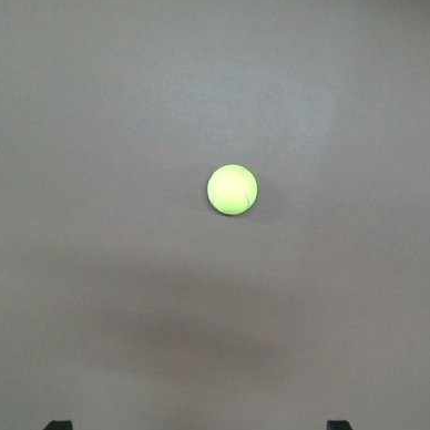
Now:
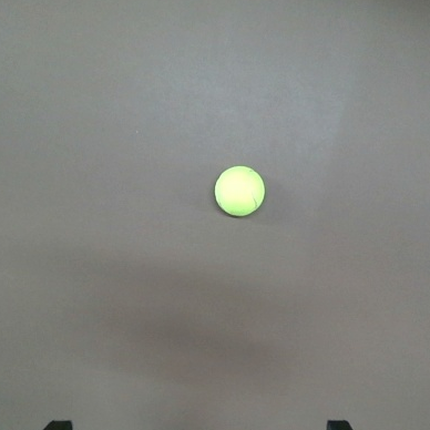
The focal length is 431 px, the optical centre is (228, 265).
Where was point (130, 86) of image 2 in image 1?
[121, 87]
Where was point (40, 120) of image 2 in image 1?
[32, 122]
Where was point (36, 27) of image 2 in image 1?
[26, 29]
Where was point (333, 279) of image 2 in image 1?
[327, 277]
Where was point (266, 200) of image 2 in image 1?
[259, 198]
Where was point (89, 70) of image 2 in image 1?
[80, 71]
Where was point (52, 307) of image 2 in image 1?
[48, 309]
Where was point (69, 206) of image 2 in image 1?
[62, 208]
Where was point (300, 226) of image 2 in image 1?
[294, 224]
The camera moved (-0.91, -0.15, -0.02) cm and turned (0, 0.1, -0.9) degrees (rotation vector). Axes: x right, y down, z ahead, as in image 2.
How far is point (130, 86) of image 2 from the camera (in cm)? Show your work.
Same point in image 1: (121, 87)
Lens distortion: small
Without the rotation = (121, 87) rotated by (0, -0.1, 0.9) degrees = (123, 85)
Shift in x = 123 - 130 = -7 px, too small to triangulate
Estimated depth ~ 58.3 cm
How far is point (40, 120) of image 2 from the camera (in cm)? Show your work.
Same point in image 1: (32, 122)
Lens distortion: small
Without the rotation = (32, 122) rotated by (0, -0.1, 0.9) degrees = (33, 119)
Shift in x = 33 - 40 = -7 px, too small to triangulate
Estimated depth ~ 58.9 cm
